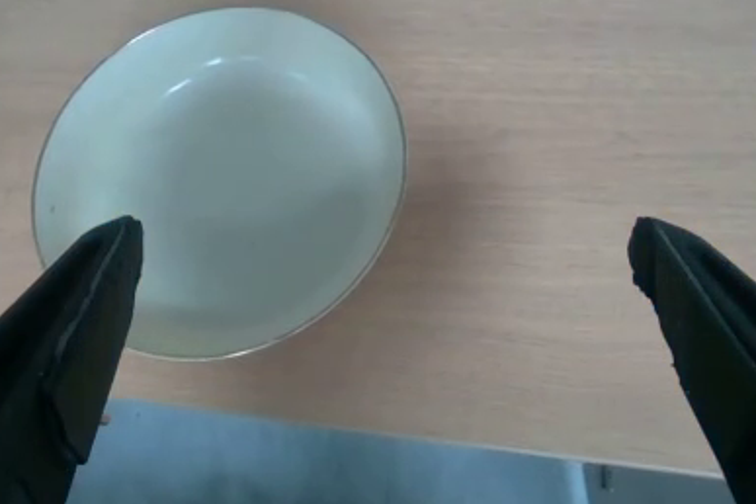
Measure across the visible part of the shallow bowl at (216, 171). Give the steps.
Actual size ≈ 12.4 cm
Opposite edges: (99, 62), (346, 293)
Size in pixels = sqrt((346 - 99)^2 + (293 - 62)^2) = 338 px
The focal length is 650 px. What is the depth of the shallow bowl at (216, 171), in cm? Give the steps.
Depth = focal length * actual size / size in pixels = 650 * 12.4 / 338 = 23.8 cm
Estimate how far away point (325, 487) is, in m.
0.92
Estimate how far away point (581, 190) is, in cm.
22.0
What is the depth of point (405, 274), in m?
0.22
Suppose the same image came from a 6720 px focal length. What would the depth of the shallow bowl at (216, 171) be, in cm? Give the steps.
Depth = focal length * actual size / size in pixels = 6720 * 12.4 / 338 = 246.5 cm
